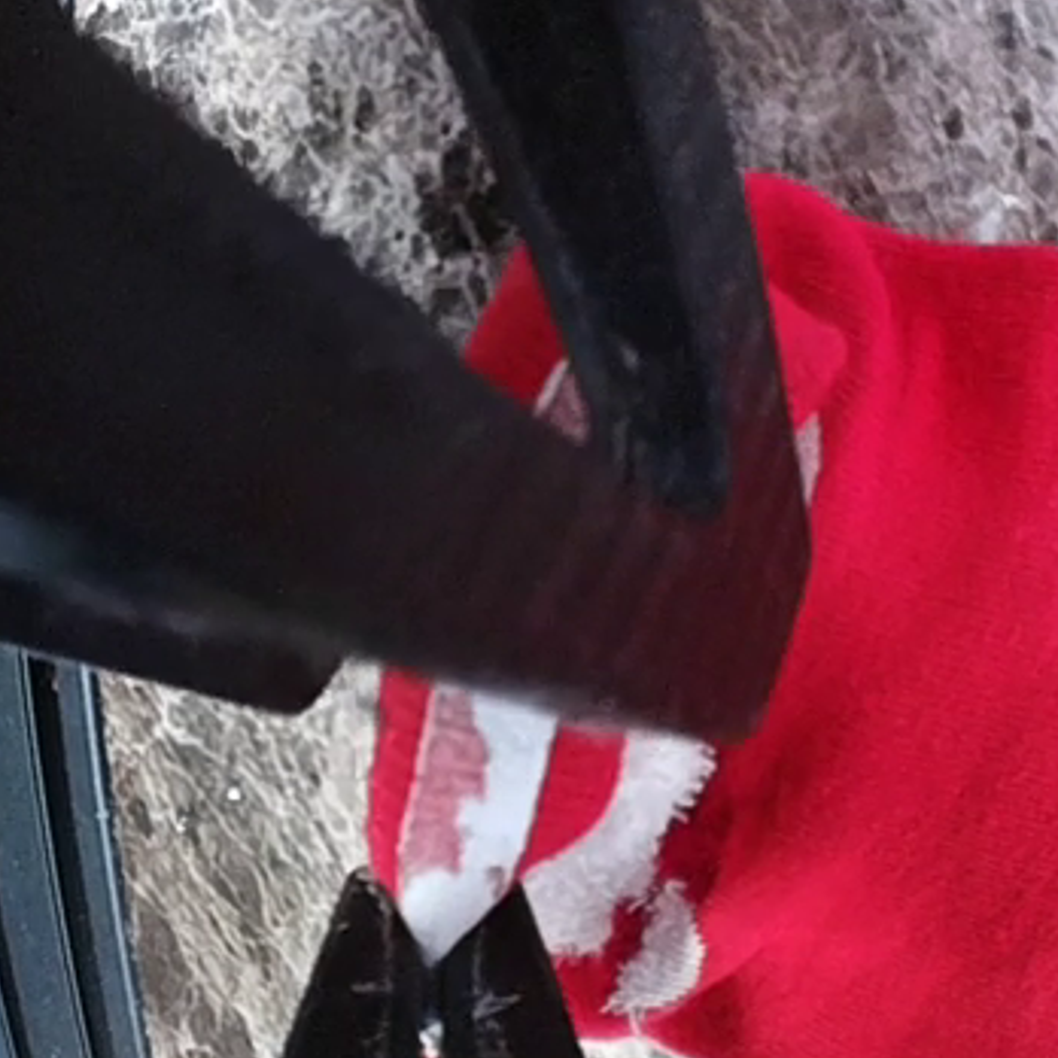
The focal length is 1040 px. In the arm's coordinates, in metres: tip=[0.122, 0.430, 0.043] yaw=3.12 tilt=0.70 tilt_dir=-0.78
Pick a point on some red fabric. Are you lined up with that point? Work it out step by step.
Red fabric: at (1050, 877)
Spot straight below the gripper: (596, 767)
Gap right in the image ≈ 0.048 m
Gap up in the image ≈ 0.000 m
Image right, in the arm's axes = (cos(yaw), sin(yaw)) = (cos(3.12), sin(3.12)) = (-1.000, 0.022)
Image up, in the arm's axes = (-sin(yaw), cos(yaw)) = (-0.022, -1.000)
Move = gap right · image right + gap up · image up = 0.048 · (-1.000, 0.022) + 0.000 · (-0.022, -1.000) = (-0.048, 0.001) m
Goal = tip + move = (0.122, 0.430) + (-0.048, 0.001) = (0.074, 0.431) m
Length of the move = √((-0.048)² + 0.001²) = 0.048 m
Lined up (within 0.02 m)? 0.048 ≥ 0.02, so no
